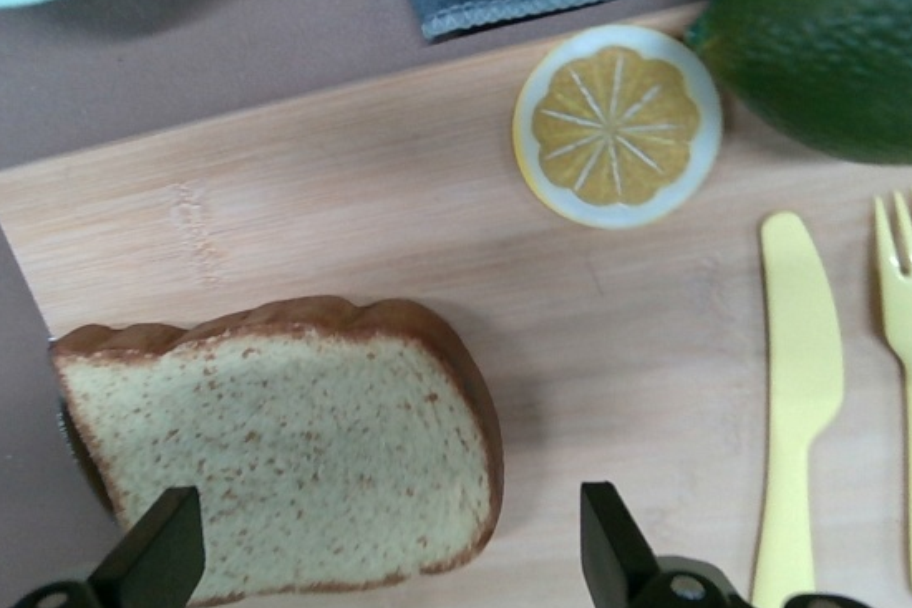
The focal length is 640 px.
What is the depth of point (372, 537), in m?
0.229
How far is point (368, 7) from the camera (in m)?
0.191
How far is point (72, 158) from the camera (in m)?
0.208
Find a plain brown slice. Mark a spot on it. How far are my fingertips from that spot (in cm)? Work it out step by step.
Where the fingertips would meet: at (392, 492), depth ≈ 16.4 cm
Plain brown slice: at (282, 464), depth ≈ 22.3 cm
Forward = object depth - fingertip depth = 22.3 - 16.4 = 5.9 cm
Right of the fingertips ≈ -4.2 cm
Down from the fingertips ≈ 1.2 cm
Distance = √(forward² + right² + down²) = √(5.9² + (-4.2)² + 1.2²) = 7.3 cm
